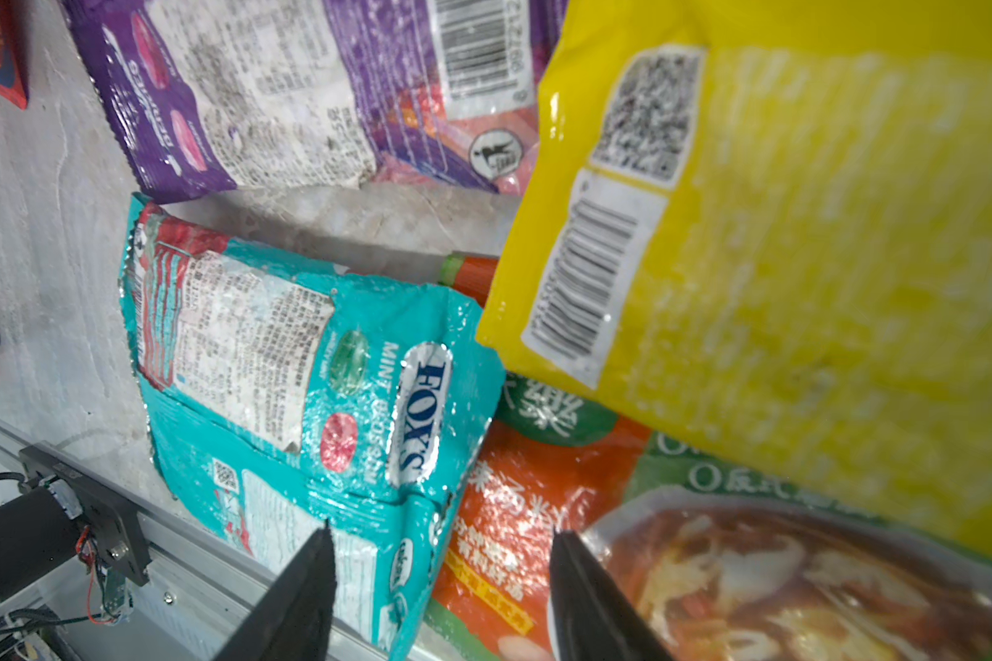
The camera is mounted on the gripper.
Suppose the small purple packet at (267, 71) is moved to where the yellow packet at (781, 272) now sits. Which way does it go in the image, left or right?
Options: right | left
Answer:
right
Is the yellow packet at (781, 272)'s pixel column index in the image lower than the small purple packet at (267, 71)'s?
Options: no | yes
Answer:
no
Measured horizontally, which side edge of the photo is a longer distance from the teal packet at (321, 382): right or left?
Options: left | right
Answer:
right
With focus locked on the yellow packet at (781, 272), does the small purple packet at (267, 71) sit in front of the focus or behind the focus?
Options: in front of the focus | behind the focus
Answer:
behind the focus
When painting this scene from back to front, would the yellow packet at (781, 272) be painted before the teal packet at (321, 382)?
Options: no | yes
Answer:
no
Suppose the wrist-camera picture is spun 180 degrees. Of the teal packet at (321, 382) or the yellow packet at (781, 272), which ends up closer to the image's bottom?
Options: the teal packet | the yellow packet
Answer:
the yellow packet
